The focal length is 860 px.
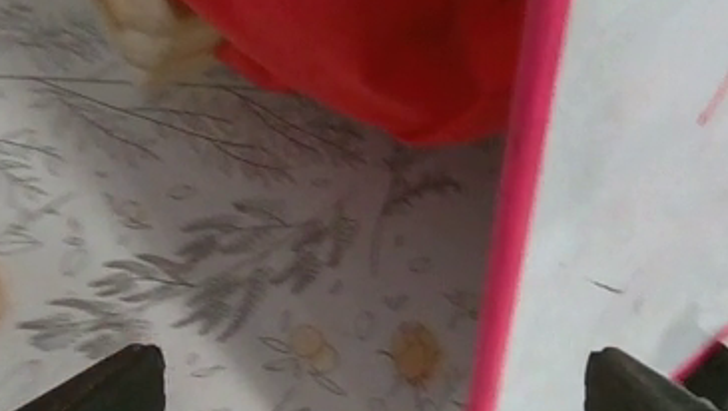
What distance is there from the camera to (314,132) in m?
0.299

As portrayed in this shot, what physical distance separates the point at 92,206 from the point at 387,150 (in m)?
0.104

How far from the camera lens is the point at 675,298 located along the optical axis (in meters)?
0.249

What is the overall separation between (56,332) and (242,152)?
0.082 meters

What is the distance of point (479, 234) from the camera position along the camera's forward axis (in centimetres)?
31.4

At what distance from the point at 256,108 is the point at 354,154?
37 mm

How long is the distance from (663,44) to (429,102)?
8.0 cm

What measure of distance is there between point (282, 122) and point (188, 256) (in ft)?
0.191

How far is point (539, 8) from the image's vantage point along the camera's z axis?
13.4cm

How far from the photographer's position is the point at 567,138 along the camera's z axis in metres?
0.157

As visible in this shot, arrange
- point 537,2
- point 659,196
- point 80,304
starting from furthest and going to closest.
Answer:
point 80,304, point 659,196, point 537,2

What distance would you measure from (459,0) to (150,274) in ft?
0.403

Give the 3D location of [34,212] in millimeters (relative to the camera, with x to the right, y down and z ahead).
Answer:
(-96, 2, 253)

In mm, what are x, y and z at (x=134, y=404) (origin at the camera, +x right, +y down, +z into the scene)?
(-35, 30, 131)

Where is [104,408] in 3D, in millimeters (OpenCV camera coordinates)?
(-36, 28, 118)

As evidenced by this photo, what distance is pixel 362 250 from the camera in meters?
0.293

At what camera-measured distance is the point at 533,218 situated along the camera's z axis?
16.4 cm

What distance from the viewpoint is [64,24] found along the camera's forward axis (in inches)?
10.77

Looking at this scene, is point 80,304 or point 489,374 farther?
point 80,304

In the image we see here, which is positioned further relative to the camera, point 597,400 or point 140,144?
point 140,144

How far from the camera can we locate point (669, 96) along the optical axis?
0.176 metres

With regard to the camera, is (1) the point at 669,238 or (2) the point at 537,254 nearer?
(2) the point at 537,254

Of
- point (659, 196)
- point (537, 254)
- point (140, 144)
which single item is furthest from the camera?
point (140, 144)
